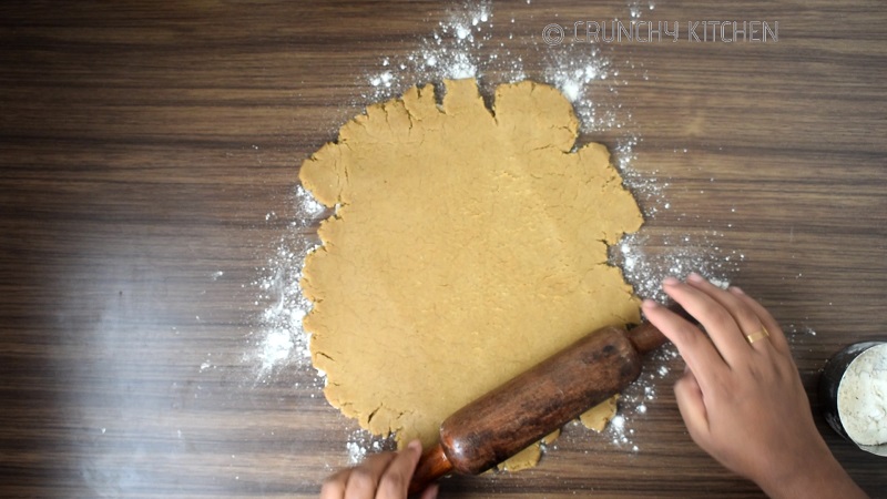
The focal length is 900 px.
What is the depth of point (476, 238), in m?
0.81
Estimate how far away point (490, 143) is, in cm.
81.5
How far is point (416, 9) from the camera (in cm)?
83.9
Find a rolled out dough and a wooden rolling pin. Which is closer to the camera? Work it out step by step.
Rolled out dough: pixel (457, 250), depth ~ 80.6 cm
Wooden rolling pin: pixel (538, 401), depth ~ 72.8 cm
Depths: 72.8 < 80.6
Closer: wooden rolling pin
